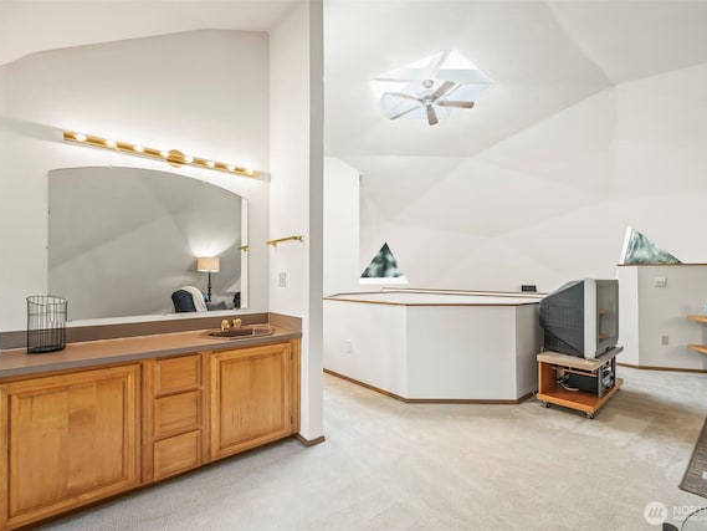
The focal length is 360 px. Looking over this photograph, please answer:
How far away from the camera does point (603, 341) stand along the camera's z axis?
10.6 feet

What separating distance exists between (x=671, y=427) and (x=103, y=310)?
430 centimetres

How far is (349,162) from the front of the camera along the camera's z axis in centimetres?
599

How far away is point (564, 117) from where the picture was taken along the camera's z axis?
4340 mm

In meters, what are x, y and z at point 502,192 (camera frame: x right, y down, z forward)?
(2.37, -1.16, 5.60)

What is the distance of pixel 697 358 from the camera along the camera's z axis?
4.43m

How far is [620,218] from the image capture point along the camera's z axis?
4.89 m

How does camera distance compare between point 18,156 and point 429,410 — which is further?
point 429,410

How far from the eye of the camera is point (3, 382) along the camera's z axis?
162 cm

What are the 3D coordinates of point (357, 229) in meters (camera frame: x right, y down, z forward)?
(0.07, -0.61, 6.06)

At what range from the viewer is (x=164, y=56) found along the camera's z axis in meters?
2.60

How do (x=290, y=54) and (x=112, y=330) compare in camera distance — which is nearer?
(x=112, y=330)

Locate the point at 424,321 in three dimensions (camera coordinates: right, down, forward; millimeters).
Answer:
(693, 542, 3438)

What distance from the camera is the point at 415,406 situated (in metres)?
3.34

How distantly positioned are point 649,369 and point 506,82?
4.09 m

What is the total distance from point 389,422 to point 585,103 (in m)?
4.21

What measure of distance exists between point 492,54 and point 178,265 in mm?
3480

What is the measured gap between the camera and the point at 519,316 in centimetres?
341

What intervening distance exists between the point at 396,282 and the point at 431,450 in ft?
16.4

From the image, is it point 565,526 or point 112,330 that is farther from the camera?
point 112,330

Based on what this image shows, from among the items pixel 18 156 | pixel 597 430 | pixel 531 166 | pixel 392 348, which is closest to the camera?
pixel 18 156

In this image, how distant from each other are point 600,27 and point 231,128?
3313mm

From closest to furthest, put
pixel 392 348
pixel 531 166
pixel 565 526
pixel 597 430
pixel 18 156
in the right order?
1. pixel 565 526
2. pixel 18 156
3. pixel 597 430
4. pixel 392 348
5. pixel 531 166
